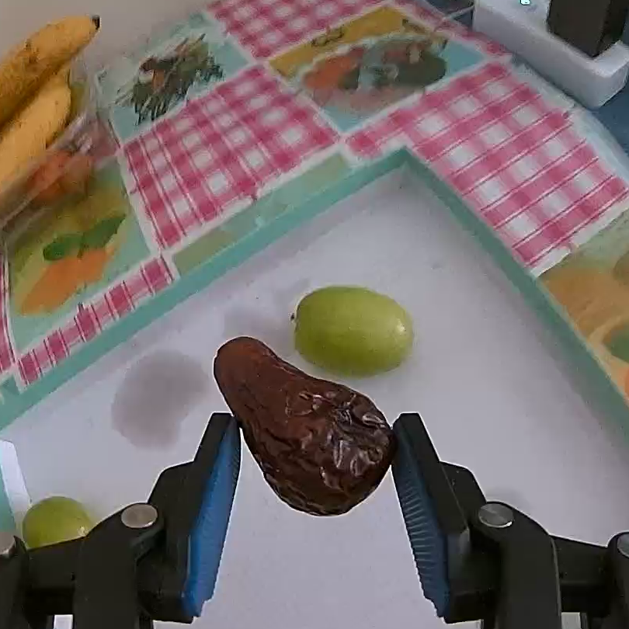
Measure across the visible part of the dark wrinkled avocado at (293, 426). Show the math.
True span ≈ 2.8 cm
Opposite edges: (266, 479), (318, 379)
Span in the image = √((318 - 266)² + (479 - 379)²) = 113 px
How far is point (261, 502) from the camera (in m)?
0.206
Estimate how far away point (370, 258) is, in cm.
24.0
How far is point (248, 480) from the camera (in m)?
0.211
